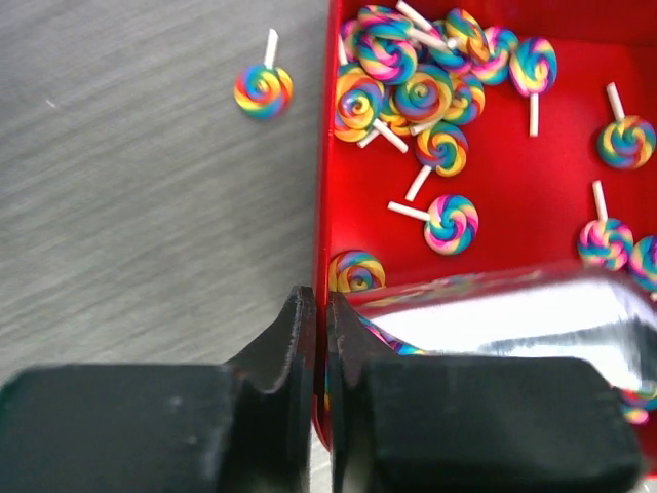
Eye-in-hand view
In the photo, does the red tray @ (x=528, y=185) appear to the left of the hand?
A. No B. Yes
A. No
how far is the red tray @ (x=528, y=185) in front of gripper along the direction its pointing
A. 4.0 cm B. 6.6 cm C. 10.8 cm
B. 6.6 cm
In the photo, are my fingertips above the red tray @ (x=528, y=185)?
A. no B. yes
A. no
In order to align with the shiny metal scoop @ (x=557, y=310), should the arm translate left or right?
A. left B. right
B. right
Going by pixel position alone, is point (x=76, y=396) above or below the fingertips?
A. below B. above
A. below
